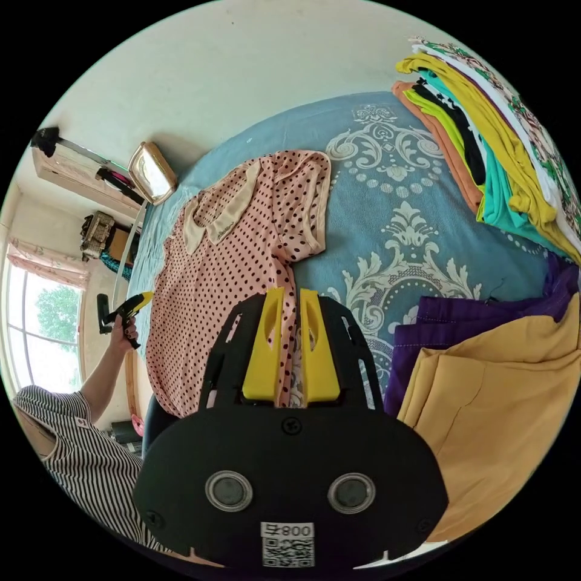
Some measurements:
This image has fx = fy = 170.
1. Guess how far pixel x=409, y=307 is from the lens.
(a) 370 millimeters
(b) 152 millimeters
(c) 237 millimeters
(b) 152 millimeters
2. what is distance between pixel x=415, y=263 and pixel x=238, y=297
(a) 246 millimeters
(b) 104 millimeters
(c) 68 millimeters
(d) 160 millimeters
(a) 246 millimeters
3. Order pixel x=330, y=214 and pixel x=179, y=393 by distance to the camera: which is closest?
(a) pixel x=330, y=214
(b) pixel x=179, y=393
(a) pixel x=330, y=214
